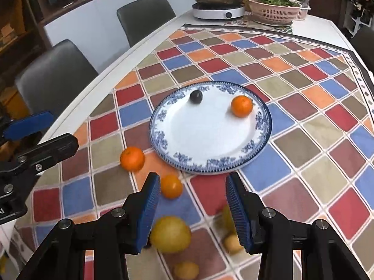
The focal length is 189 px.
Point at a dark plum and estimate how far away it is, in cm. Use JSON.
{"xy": [195, 97], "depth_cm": 36.4}
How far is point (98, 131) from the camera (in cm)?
36.3
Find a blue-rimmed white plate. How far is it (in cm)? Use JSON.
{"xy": [209, 139], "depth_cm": 31.1}
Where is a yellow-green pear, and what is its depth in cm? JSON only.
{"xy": [170, 234], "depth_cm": 18.1}
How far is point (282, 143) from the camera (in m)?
0.288
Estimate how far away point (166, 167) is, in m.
0.288
